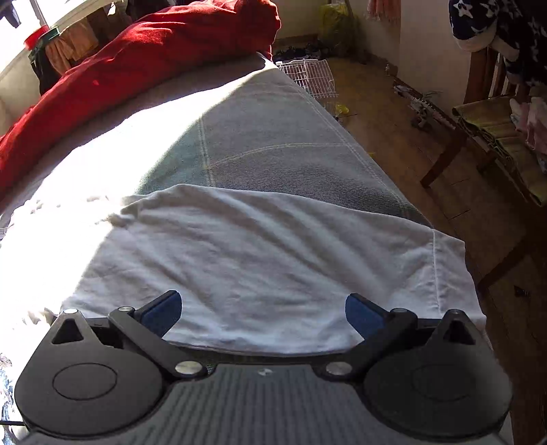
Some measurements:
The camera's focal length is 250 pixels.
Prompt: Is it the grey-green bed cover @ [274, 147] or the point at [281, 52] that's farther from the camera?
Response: the point at [281, 52]

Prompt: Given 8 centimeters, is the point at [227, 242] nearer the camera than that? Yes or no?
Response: no

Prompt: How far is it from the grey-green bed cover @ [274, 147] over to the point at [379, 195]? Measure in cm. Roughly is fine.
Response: approximately 11 centimeters

